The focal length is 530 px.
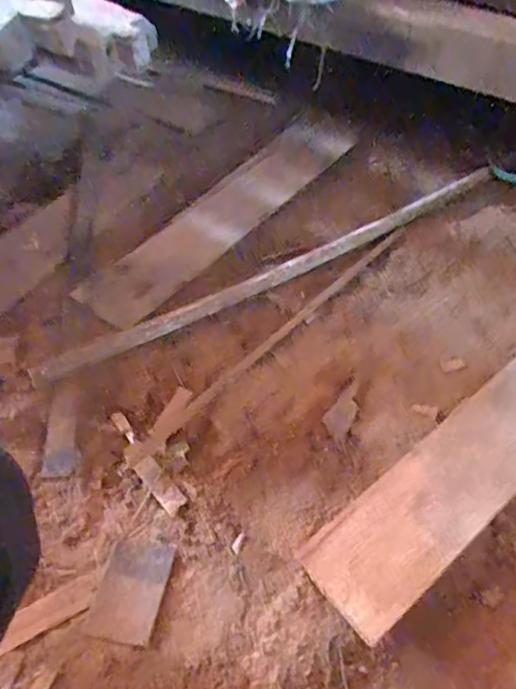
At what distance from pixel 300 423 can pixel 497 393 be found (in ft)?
0.888

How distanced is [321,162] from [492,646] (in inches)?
35.13

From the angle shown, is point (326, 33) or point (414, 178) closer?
point (326, 33)

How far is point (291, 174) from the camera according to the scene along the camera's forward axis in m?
1.072

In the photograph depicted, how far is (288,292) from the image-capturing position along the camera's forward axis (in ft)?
2.813

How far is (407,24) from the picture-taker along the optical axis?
36.45 inches

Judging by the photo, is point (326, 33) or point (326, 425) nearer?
point (326, 425)

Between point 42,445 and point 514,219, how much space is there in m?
0.922

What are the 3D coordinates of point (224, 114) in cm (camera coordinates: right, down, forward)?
(-7.5, -50.7, 118.0)

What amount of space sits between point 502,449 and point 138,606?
47.0 cm

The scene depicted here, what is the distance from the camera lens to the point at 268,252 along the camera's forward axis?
3.379ft

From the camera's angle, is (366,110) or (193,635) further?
(366,110)

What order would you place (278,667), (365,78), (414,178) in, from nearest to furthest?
(278,667) → (365,78) → (414,178)

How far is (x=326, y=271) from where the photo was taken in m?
0.902

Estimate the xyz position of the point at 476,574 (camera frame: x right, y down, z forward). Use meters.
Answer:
(0.249, 0.261, 0.606)

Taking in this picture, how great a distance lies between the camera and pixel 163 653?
540 millimetres

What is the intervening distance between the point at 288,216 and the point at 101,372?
50.6 cm

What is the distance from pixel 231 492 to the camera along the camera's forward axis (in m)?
0.654

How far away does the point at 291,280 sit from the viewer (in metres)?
0.879

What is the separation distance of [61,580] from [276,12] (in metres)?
0.925

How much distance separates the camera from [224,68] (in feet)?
3.419

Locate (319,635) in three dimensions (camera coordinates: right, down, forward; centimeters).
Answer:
(6.5, 30.7, 56.4)

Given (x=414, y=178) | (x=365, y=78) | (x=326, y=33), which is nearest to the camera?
(x=326, y=33)
